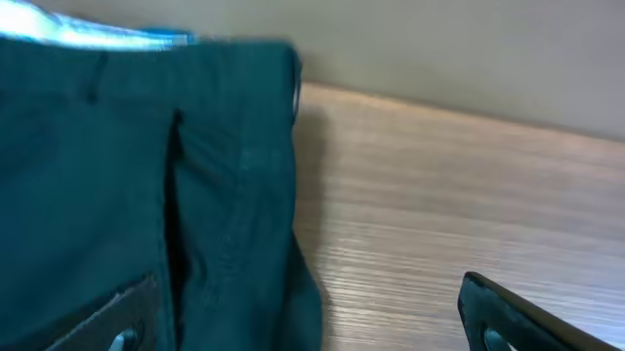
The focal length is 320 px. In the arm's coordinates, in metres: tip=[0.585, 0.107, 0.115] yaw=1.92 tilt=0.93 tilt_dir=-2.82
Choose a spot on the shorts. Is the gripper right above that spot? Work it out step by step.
Shorts: pixel (127, 175)
Going straight down, the gripper lands at: (302, 312)
Gap right in the image ≈ -0.092 m
Gap up in the image ≈ 0.059 m
Image right, in the arm's axes = (cos(yaw), sin(yaw)) = (cos(1.92), sin(1.92)) = (-0.342, 0.940)
Image up, in the arm's axes = (-sin(yaw), cos(yaw)) = (-0.940, -0.342)
Move = gap right × image right + gap up × image up = -0.092 × (-0.342, 0.940) + 0.059 × (-0.940, -0.342) = (-0.024, -0.107) m
Target = tip + move = (0.585, 0.107) + (-0.024, -0.107) = (0.561, 0.000) m
Length of the move = √((-0.024)² + (-0.107)²) = 0.110 m
Lined up (within 0.02 m)? 0.110 ≥ 0.02, so no
